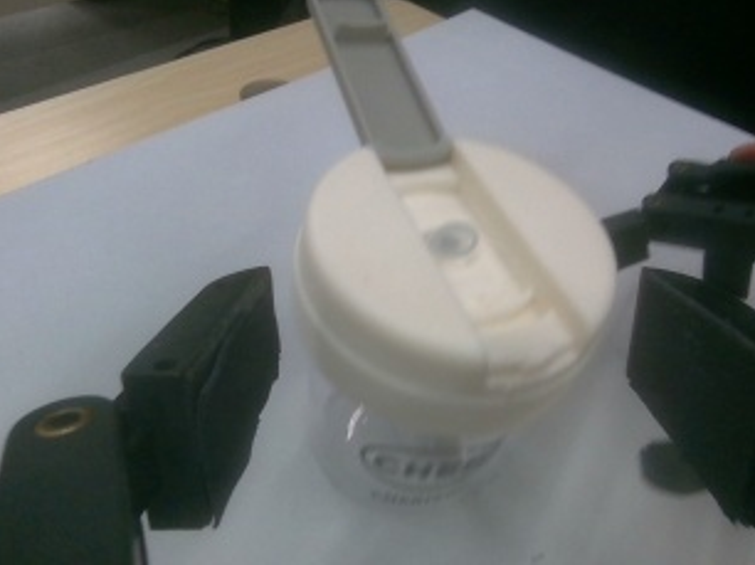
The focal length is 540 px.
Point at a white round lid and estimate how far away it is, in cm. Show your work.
Location: (455, 270)
Edge pixels: (301, 237), (596, 335)
Size in the image = √((596 − 301)² + (335 − 237)²) = 311 px
Real size ≈ 7.0 cm
Distance from the camera = focal length × real size ÷ size in the image = 540 × 7.0 ÷ 311 = 12.2 cm
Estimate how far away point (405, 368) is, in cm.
11.1
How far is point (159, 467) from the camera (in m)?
0.068
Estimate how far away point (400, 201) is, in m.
0.134
